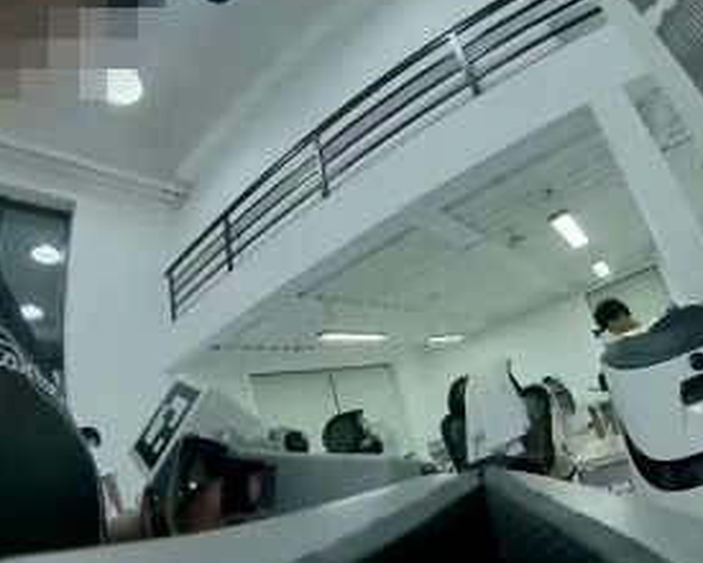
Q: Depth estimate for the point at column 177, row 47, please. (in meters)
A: roughly 3.766 m
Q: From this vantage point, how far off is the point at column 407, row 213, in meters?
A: roughly 2.610 m
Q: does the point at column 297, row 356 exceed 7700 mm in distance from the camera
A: no
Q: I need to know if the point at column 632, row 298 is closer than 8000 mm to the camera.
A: yes
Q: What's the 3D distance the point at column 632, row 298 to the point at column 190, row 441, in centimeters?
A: roughly 551.3 cm
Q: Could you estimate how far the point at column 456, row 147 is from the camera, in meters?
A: roughly 2.306 m
